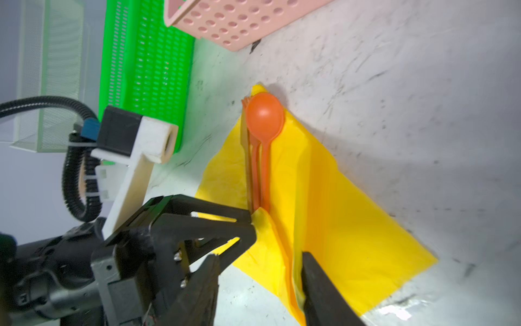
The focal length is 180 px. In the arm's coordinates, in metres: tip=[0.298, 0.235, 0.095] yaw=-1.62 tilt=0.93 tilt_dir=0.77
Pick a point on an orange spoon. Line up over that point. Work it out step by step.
Orange spoon: pixel (264, 110)
Going straight down, the gripper lands at: (307, 238)
Offset right in the picture ~ -0.040 m
Offset up in the picture ~ 0.101 m
Picture right, in the arm's axes = (cos(yaw), sin(yaw)) = (cos(-1.62), sin(-1.62)) = (-0.049, -0.999)
Picture up, in the arm's axes = (-sin(yaw), cos(yaw)) = (0.999, -0.049)
Move = offset right * picture right + offset up * picture up = -0.040 * (-0.049, -0.999) + 0.101 * (0.999, -0.049) = (0.103, 0.035) m
Goal = tip + move = (0.298, 0.235) + (0.103, 0.035) = (0.401, 0.270) m
Length of the move = sqrt(0.103**2 + 0.035**2) = 0.109 m
Lined up before the move (within 0.02 m)? 0.109 >= 0.02, so no
